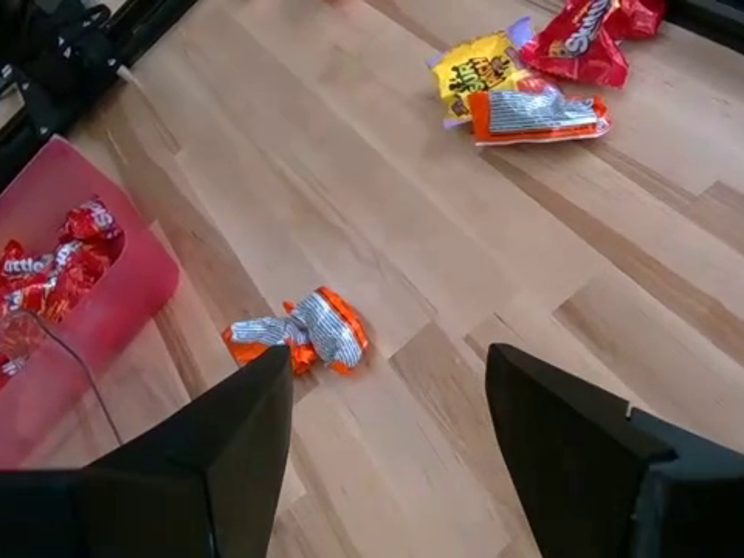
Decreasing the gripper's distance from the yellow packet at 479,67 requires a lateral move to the right.
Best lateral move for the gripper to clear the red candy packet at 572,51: left.
